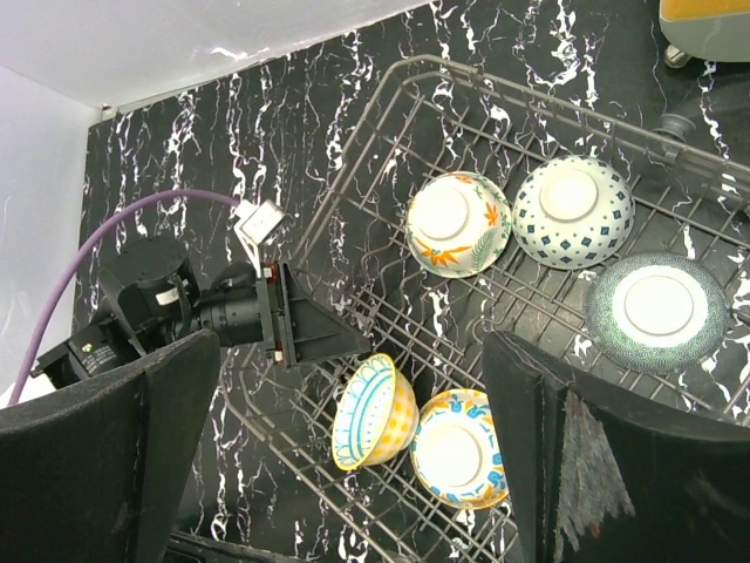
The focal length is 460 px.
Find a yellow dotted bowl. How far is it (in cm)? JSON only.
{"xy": [376, 419], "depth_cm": 46.1}
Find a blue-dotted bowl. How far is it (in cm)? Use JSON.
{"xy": [457, 460], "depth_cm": 43.7}
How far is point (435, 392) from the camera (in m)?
0.519
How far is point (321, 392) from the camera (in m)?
0.586
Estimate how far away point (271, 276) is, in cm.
43.7
